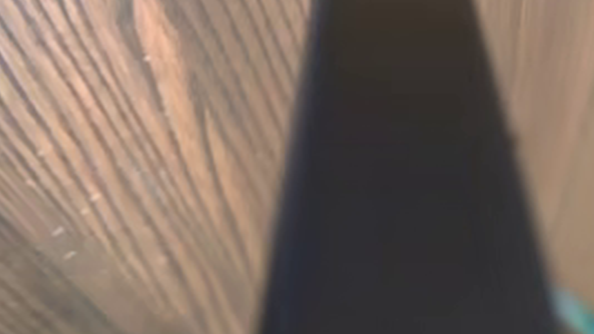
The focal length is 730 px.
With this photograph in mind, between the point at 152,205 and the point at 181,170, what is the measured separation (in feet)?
0.054

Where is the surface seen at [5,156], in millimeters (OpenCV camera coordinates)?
(-80, -3, 202)

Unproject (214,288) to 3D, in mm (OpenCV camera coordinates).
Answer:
(-37, 55, 323)

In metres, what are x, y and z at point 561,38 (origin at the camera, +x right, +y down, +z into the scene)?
(0.189, -0.091, 0.515)

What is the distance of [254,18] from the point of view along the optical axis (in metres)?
0.253

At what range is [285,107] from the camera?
0.294 meters

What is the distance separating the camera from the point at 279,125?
298mm

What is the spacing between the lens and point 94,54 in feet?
0.682

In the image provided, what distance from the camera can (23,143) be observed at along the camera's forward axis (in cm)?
20.4

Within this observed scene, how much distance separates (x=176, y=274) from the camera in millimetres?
295

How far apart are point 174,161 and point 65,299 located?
0.061 m

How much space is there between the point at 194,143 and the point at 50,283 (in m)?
0.069

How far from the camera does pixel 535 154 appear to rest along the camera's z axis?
617 mm

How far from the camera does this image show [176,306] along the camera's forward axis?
0.307m

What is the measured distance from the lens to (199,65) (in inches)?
9.59
